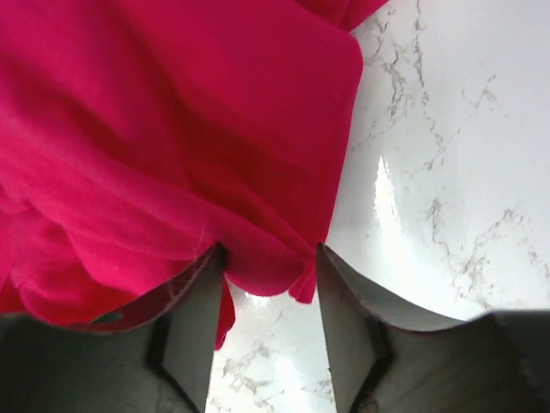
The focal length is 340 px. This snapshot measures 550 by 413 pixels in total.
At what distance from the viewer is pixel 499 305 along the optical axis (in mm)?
163

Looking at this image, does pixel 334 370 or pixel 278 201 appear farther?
pixel 278 201

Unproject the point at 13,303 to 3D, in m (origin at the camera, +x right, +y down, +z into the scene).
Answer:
(-0.130, 0.048, 0.166)

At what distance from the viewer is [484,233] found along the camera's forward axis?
154mm

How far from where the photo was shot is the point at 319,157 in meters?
0.144

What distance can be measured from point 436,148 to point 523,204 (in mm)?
46

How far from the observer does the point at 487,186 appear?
0.147 m

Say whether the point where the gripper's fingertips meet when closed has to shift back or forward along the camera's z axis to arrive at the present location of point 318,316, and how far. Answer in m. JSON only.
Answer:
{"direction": "forward", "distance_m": 0.034}

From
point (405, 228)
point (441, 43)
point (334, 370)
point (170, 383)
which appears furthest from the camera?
point (405, 228)

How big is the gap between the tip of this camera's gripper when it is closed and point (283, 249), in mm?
7

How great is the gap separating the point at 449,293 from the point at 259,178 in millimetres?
110

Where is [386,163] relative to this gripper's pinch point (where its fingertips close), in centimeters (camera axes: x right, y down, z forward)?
(5.3, -4.0, 0.2)

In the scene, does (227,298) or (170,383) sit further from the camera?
(227,298)

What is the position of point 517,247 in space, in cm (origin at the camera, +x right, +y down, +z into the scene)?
(11.2, 1.8, 15.3)

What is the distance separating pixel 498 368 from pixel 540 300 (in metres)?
0.165

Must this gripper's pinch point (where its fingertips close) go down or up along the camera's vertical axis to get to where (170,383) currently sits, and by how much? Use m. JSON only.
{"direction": "down", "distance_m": 0.018}

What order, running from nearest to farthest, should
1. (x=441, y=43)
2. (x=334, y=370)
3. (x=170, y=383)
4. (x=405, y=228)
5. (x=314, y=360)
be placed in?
1. (x=170, y=383)
2. (x=334, y=370)
3. (x=441, y=43)
4. (x=405, y=228)
5. (x=314, y=360)

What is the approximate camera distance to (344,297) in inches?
3.58

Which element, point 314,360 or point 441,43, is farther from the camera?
point 314,360

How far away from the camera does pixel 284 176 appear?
0.485ft

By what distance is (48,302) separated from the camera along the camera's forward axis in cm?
16.2

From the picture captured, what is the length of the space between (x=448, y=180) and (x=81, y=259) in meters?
0.174

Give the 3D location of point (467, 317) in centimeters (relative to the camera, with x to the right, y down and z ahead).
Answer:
(9.8, 5.6, 16.8)

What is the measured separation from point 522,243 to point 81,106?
198mm

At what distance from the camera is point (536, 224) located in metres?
0.148

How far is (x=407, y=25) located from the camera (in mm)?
133

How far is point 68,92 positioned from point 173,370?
0.111 meters
